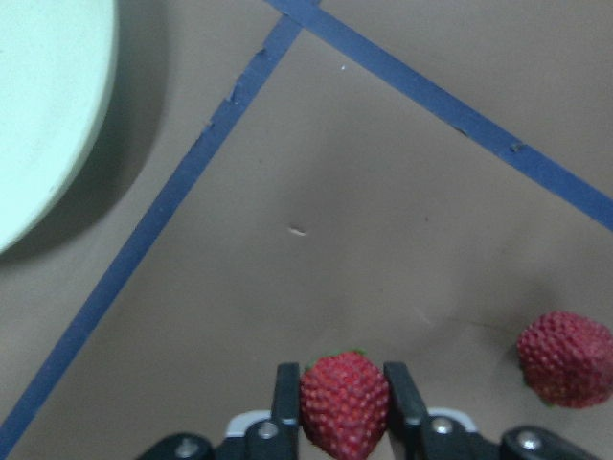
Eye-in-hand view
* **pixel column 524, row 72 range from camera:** 17.2 cm.
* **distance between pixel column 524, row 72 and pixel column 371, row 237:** 8.7 cm.
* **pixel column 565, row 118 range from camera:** 17.0 cm.
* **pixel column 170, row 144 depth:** 18.1 cm.
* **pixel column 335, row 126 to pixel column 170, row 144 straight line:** 6.7 cm.
